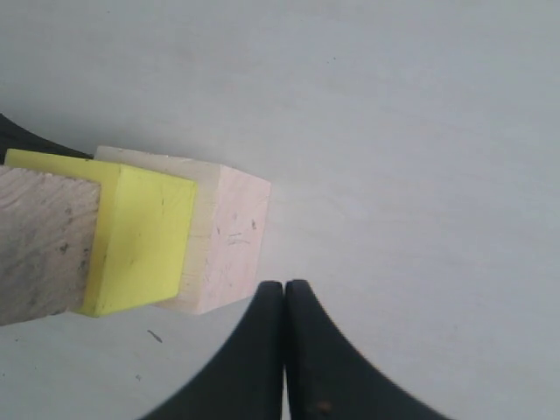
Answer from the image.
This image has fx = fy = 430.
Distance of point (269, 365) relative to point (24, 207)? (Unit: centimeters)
10.3 centimeters

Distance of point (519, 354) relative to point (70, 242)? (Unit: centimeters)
23.4 centimeters

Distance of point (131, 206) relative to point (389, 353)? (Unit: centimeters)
17.7 centimeters

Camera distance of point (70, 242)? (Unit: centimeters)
15.7 centimeters

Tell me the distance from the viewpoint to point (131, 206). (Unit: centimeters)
17.6 centimeters

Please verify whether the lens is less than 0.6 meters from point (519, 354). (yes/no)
Yes

